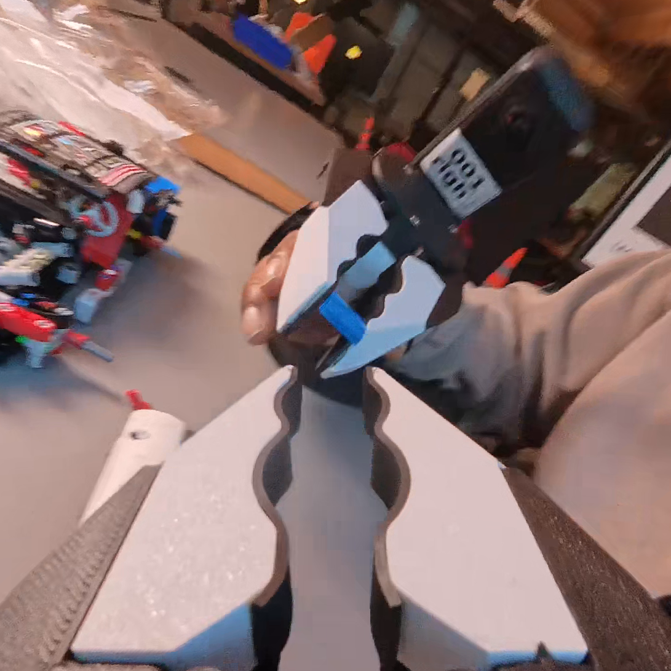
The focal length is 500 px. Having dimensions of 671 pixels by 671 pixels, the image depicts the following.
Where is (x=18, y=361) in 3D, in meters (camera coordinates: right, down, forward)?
(-0.150, 0.015, 0.236)

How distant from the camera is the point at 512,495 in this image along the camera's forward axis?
0.09 meters

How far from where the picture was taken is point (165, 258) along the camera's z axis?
1.337ft

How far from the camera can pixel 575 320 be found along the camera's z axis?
1.384 feet

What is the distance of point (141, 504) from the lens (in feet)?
0.27

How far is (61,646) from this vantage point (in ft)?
0.19

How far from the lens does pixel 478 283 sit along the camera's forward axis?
1306 mm

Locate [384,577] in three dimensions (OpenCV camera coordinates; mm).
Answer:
(7, 36, 68)

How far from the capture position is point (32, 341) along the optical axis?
0.23 metres

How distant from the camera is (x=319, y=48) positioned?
354.8 centimetres

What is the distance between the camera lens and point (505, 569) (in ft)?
0.23
